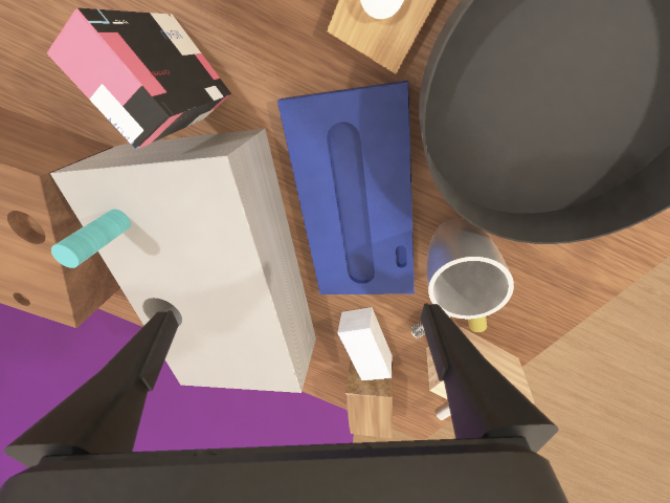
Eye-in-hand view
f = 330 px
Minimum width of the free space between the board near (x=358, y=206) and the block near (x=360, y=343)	2 cm
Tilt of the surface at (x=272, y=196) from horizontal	90°
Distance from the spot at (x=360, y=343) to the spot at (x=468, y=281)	11 cm
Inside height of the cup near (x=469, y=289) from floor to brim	6 cm
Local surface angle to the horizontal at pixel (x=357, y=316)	90°
